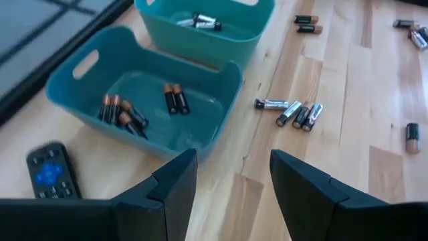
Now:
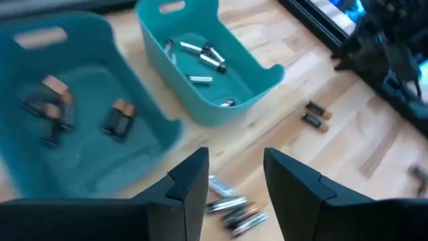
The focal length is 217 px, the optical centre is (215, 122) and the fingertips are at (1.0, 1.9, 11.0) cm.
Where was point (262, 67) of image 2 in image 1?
[250, 5]
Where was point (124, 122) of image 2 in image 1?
[181, 97]
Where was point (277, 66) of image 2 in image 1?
out of view
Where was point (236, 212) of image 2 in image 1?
[300, 112]
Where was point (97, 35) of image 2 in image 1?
[121, 43]
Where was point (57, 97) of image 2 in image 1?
[120, 106]
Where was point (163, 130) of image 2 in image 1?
[212, 88]
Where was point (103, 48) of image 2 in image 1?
[130, 52]
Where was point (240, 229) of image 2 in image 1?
[310, 122]
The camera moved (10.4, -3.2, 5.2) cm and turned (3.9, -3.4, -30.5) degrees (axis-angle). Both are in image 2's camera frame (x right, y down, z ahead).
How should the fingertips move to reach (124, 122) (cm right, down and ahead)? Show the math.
Same point in image 1: (181, 97)
Lens distortion: small
Without the rotation = (181, 97) rotated by (-3.9, 3.4, 30.5) degrees = (207, 101)
Shift in x = 207 − 124 = 83 px
Pixels from centre = 207 − 215 = -8 px
Depth = (focal length × move right − pixels from centre × move ahead) ÷ shift = (217 × 10.4 − (-8) × 5.2) ÷ 83 = (2256.8 − (-41.6)) ÷ 83 = 2298.4 ÷ 83 = 27.7 cm
Right of the camera = (x − centre x) × depth ÷ focal length = (124 − 215) × 27.7 ÷ 217 = -11.6 cm
Down from the camera = (y − centre y) × depth ÷ focal length = (122 − 122) × 27.7 ÷ 217 = 0.0 cm
From the fingertips = (right, down, depth) − fingertips = (-11.6, 0.0, 27.7) − (1.0, 1.9, 11.0) = (-12.6, -1.9, 16.7) cm
Is that point where the fingertips would close? no
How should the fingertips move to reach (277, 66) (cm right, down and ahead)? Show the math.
Same point in image 1: out of view, so can't triangulate
Estimated depth ≈ 31.7 cm
Right of the camera = (x − centre x) × depth ÷ focal length = (277 − 215) × 31.7 ÷ 217 = 9.1 cm
Down from the camera = (y − centre y) × depth ÷ focal length = (66 − 122) × 31.7 ÷ 217 = -8.2 cm
From the fingertips = (right, down, depth) − fingertips = (9.1, -8.2, 31.7) − (1.0, 1.9, 11.0) = (8.1, -10.1, 20.7) cm
Is that point where the fingertips would close? no
